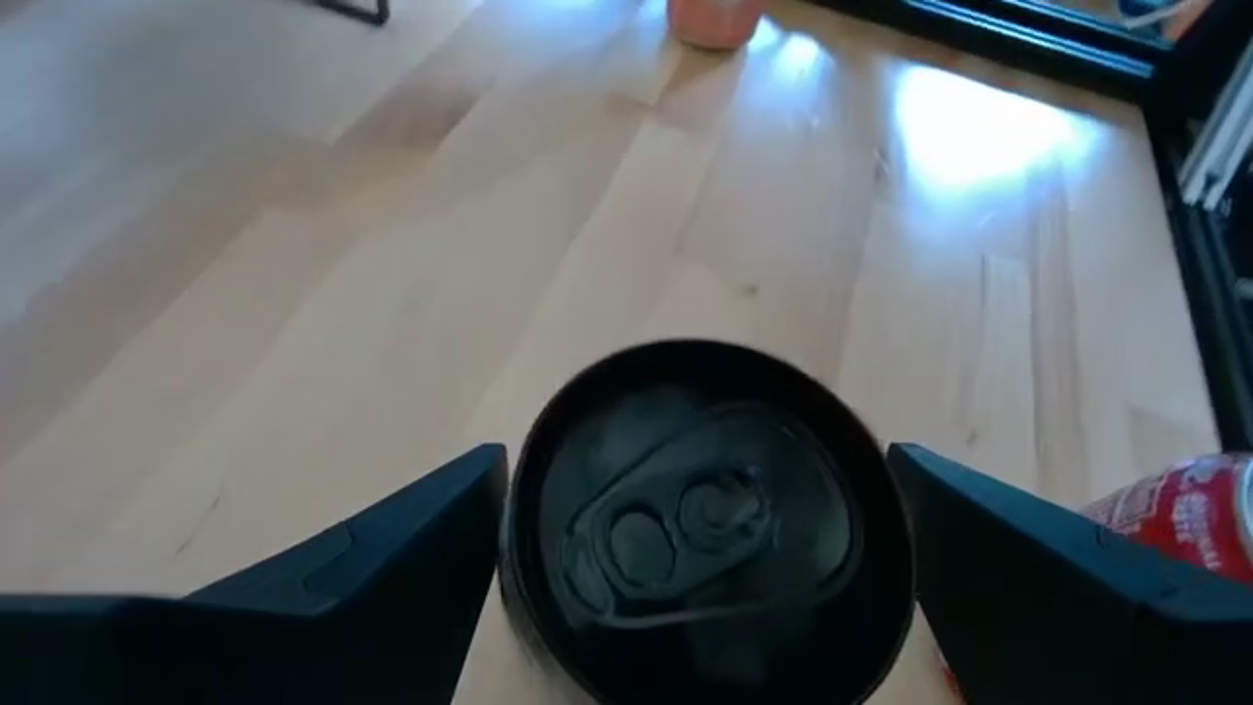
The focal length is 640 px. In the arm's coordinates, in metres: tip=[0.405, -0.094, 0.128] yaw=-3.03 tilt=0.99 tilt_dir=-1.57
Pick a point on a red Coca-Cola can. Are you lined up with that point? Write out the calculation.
Red Coca-Cola can: pixel (1181, 510)
Spot straight below the gripper: (690, 469)
Error right in the image ≈ 0.121 m
Error up in the image ≈ 0.009 m (measured parallel to the ground, though from here the point appears below the landing spot)
Image right, in the arm's axes = (cos(yaw), sin(yaw)) = (cos(-3.03), sin(-3.03)) = (-0.994, -0.111)
Image up, in the arm's axes = (-sin(yaw), cos(yaw)) = (0.111, -0.994)
Move = error right × image right + error up × image up = 0.121 × (-0.994, -0.111) + 0.009 × (0.111, -0.994) = (-0.119, -0.022) m
Target = tip + move = (0.405, -0.094) + (-0.119, -0.022) = (0.286, -0.116) m
Length of the move = √((-0.119)² + (-0.022)²) = 0.121 m
Lined up (within 0.02 m)? 0.121 ≥ 0.02, so no
